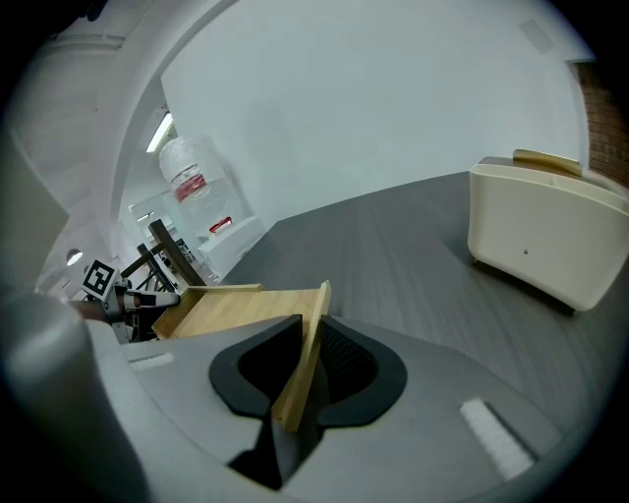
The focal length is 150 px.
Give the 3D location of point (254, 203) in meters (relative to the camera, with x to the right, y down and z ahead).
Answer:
(-0.320, -0.225, 0.732)

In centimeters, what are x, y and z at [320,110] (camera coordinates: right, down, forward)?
(2.1, -51.6, 44.9)

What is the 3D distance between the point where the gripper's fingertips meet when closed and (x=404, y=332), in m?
0.111

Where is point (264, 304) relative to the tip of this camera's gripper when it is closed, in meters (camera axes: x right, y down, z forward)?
(-0.049, 0.010, 0.047)

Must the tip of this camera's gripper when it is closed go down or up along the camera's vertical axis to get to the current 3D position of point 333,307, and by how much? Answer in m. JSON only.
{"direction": "down", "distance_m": 0.032}

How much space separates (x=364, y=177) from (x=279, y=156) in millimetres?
369

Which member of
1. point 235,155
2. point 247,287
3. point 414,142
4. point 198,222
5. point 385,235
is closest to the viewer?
point 247,287

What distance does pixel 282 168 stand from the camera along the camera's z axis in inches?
23.92

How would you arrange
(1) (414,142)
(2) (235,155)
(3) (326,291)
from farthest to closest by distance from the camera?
(2) (235,155) → (1) (414,142) → (3) (326,291)

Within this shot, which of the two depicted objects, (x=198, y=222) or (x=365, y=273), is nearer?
(x=365, y=273)

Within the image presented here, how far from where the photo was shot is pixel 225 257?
0.532 metres

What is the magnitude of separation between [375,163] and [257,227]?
1.865ft

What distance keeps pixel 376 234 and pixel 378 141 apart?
41.3cm

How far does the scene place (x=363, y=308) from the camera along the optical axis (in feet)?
0.591

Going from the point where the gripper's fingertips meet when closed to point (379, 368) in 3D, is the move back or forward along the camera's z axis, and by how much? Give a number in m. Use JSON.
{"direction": "back", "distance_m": 0.056}

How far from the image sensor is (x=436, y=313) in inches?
5.11

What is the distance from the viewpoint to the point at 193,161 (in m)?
0.429

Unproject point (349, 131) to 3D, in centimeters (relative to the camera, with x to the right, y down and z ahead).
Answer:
(12.8, -43.6, 47.4)

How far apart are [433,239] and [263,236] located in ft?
1.994

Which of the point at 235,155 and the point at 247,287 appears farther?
the point at 235,155

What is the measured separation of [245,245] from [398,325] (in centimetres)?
60.8

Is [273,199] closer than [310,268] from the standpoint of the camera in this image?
No

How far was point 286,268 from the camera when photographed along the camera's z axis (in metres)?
0.342

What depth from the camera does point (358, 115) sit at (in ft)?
1.423

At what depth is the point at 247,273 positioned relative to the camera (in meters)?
0.397

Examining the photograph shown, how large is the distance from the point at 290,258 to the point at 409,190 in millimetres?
463

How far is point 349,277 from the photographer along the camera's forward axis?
24.0 cm
